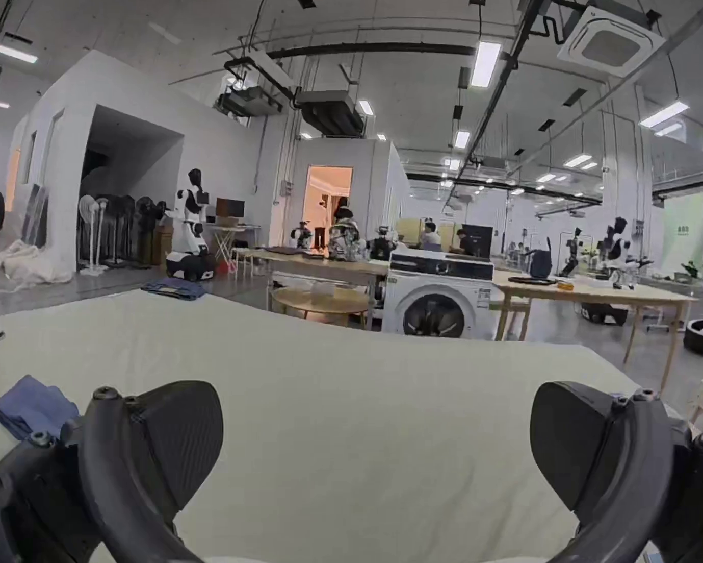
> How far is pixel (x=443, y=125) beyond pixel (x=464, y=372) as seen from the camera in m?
6.97 m
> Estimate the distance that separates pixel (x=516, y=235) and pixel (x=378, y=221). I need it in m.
4.32 m
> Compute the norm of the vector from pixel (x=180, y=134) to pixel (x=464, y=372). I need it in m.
5.65 m
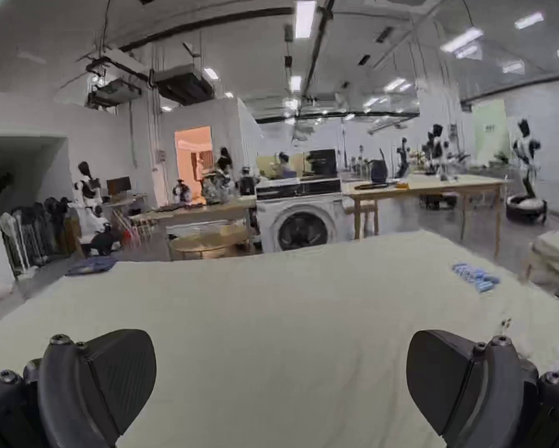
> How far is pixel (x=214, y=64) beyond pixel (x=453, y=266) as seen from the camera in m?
6.31 m
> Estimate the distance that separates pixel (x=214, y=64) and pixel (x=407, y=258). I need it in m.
8.96 m
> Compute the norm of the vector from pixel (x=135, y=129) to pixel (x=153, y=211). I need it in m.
5.08 m
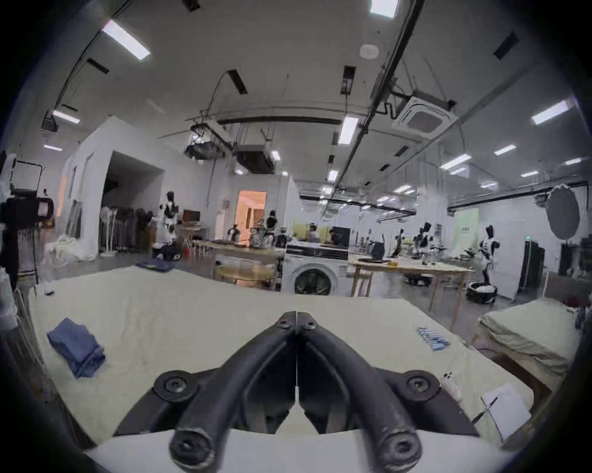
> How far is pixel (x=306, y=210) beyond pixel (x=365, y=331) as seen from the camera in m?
8.19 m
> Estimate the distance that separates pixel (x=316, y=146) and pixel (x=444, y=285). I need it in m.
7.70 m
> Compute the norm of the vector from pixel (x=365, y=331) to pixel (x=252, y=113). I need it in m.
7.10 m
